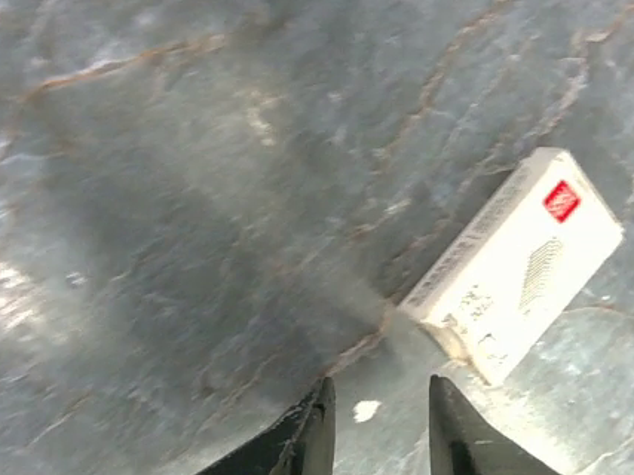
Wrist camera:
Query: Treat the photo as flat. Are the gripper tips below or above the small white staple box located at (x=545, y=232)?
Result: below
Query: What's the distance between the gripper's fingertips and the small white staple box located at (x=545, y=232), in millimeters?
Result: 58
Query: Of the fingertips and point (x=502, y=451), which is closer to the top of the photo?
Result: the fingertips
